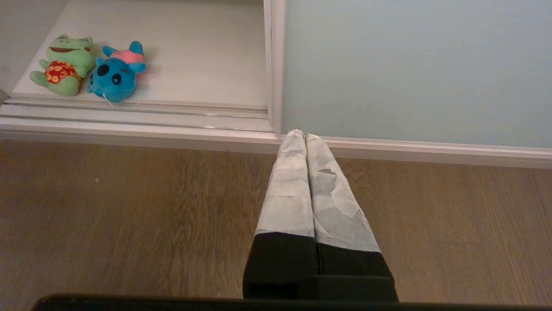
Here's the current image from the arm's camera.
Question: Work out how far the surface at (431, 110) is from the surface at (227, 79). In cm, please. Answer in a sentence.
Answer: The vector from the surface at (431, 110) to the surface at (227, 79) has a length of 55.9 cm.

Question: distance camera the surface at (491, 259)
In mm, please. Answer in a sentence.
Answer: Seen from the camera, the surface at (491, 259) lies at a depth of 724 mm.

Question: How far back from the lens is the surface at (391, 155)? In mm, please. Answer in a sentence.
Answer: The depth of the surface at (391, 155) is 827 mm.

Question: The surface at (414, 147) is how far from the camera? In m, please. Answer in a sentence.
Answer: Along the camera's viewing axis, the surface at (414, 147) is 0.770 m out.

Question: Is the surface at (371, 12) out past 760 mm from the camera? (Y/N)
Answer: N

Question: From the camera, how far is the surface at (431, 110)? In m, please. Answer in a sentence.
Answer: The camera is separated from the surface at (431, 110) by 0.634 m.

